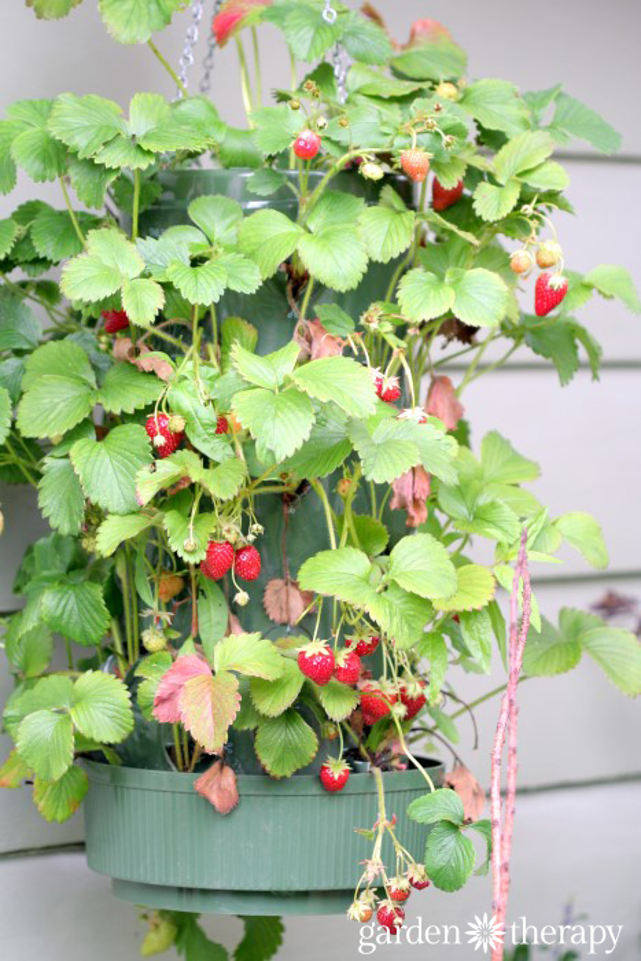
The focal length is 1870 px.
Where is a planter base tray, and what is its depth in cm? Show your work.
Pixel: (232, 901)
Opposite edges: (114, 893), (347, 906)
Span in pixels = √((347 − 114)² + (906 − 893)²) = 233 px
Real span ≈ 18.8 cm
Depth = focal length × real span / span in pixels = 1870 × 18.8 / 233 = 150.9 cm
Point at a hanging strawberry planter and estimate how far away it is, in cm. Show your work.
Pixel: (245, 842)
Opposite edges: (88, 842), (423, 836)
Span in pixels = √((423 − 88)² + (842 − 836)²) = 335 px
Real span ≈ 26.7 cm
Depth = focal length × real span / span in pixels = 1870 × 26.7 / 335 = 149.0 cm
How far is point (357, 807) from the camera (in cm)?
150.2
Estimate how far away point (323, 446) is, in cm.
146.2
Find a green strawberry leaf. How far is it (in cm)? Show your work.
Pixel: (113, 467)
Opposite edges: (99, 505), (126, 424)
Span in pixels = √((126 − 99)² + (505 − 424)²) = 85 px
Real span ≈ 6.8 cm
Depth = focal length × real span / span in pixels = 1870 × 6.8 / 85 = 149.6 cm
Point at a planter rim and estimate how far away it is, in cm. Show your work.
Pixel: (257, 780)
Opposite edges: (89, 777), (435, 785)
Span in pixels = √((435 − 89)² + (785 − 777)²) = 346 px
Real span ≈ 27.7 cm
Depth = focal length × real span / span in pixels = 1870 × 27.7 / 346 = 149.7 cm
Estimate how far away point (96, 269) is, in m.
1.470
